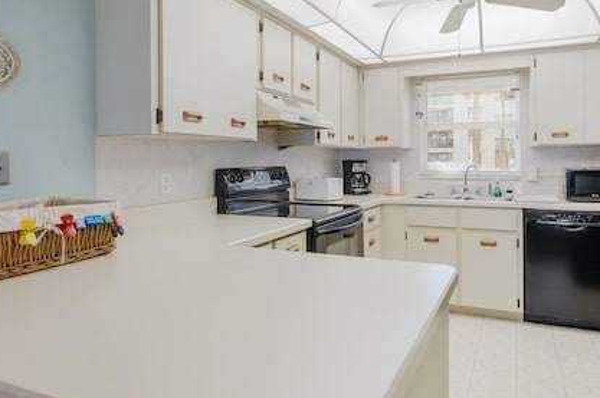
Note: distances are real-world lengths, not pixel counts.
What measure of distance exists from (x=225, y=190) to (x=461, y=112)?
252cm

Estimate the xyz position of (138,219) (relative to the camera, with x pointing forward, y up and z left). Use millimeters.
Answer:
(2148, -93, 755)

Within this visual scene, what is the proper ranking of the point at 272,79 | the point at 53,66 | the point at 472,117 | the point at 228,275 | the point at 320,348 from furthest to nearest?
the point at 472,117, the point at 272,79, the point at 53,66, the point at 228,275, the point at 320,348

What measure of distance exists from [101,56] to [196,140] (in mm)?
643

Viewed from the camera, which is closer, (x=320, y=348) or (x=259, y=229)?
(x=320, y=348)

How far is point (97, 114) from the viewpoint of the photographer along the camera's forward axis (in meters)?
1.98

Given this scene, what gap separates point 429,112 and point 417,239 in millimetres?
1331

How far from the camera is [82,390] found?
2.04ft

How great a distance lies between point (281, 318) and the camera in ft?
2.92

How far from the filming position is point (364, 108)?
161 inches

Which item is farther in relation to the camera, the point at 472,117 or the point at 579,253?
the point at 472,117

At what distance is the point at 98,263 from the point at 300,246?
111cm

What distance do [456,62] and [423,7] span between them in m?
0.87

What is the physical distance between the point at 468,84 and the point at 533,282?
184 centimetres

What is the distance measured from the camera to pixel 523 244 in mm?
3252

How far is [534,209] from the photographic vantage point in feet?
10.4

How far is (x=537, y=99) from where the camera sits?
11.3 ft

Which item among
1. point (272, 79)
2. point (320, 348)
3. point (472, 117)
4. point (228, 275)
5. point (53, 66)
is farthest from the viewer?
point (472, 117)

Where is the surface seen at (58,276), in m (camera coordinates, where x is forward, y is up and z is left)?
(1.24, -0.21, 0.65)

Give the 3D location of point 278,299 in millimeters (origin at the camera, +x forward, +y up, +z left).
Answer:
(1013, -223, 47)

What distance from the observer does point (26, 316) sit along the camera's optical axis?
0.93 meters

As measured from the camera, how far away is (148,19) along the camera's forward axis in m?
1.84

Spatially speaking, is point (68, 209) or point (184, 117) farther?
point (184, 117)
